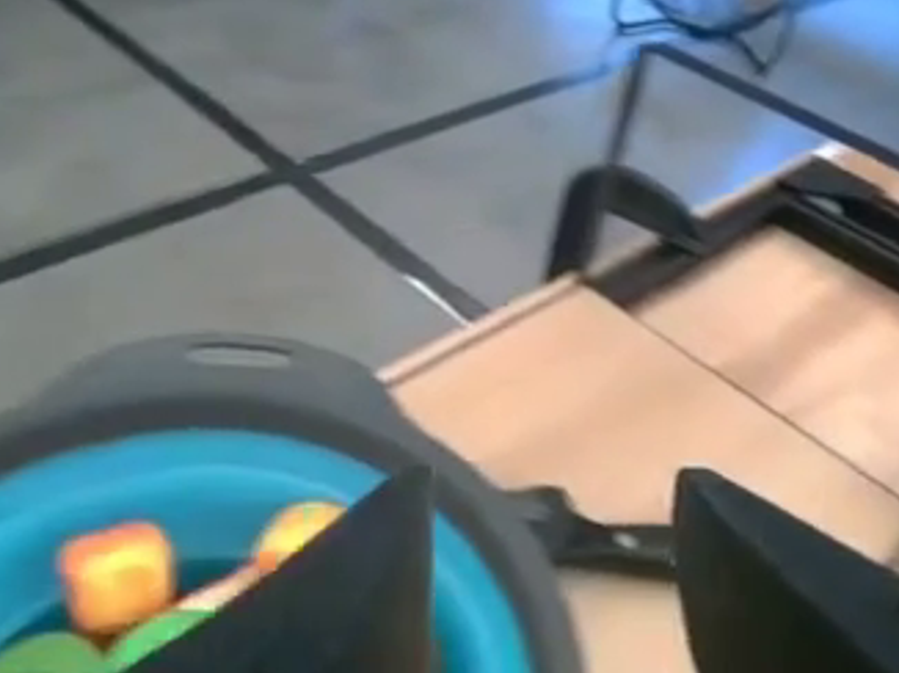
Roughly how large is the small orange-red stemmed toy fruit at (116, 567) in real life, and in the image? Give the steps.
True size ≈ 2.7 cm
Edge pixels: (106, 531), (133, 624)
Size in pixels = √((133 − 106)² + (624 − 531)²) = 97 px
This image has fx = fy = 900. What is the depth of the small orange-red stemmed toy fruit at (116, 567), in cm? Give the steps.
Depth = focal length × true size / size in pixels = 900 × 2.7 / 97 = 25.1 cm
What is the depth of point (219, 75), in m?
2.508
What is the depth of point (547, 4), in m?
3.172
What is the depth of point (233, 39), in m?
2.696
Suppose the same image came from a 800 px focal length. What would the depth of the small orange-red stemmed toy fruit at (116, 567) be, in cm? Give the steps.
Depth = focal length × true size / size in pixels = 800 × 2.7 / 97 = 22.3 cm
